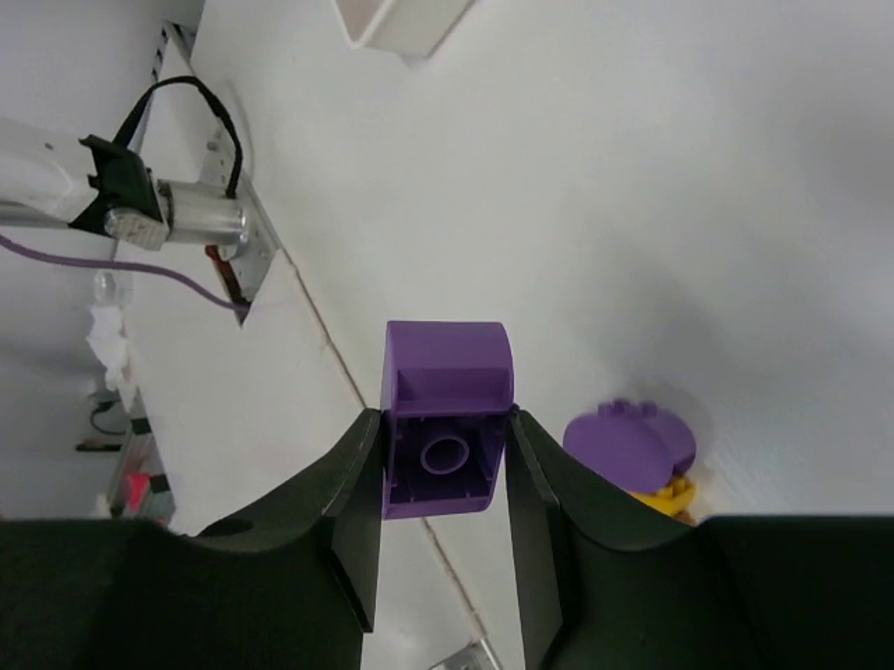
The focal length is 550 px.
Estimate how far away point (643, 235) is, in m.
0.300
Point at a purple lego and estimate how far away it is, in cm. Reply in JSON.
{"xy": [449, 380], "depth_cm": 13.4}
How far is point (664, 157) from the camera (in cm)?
28.9
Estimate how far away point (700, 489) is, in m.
0.288
